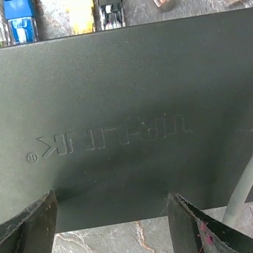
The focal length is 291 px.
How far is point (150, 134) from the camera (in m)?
0.147
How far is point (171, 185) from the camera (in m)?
0.157
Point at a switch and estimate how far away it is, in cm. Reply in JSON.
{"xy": [102, 115], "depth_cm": 14.3}
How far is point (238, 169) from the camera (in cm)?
15.6
